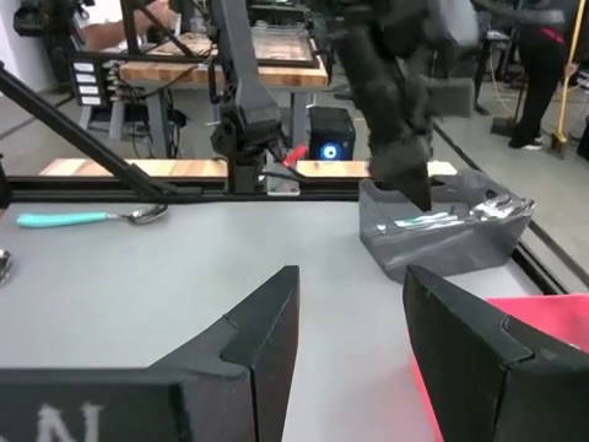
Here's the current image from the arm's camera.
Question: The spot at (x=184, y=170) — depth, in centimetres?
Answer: Its depth is about 73.2 centimetres.

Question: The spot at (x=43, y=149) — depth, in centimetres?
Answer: Its depth is about 272.6 centimetres.

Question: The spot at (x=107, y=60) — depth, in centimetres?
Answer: Its depth is about 160.2 centimetres.

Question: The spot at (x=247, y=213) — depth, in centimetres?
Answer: Its depth is about 60.8 centimetres.

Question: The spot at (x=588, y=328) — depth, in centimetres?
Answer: Its depth is about 35.6 centimetres.

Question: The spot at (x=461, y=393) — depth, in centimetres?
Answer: Its depth is about 7.4 centimetres.

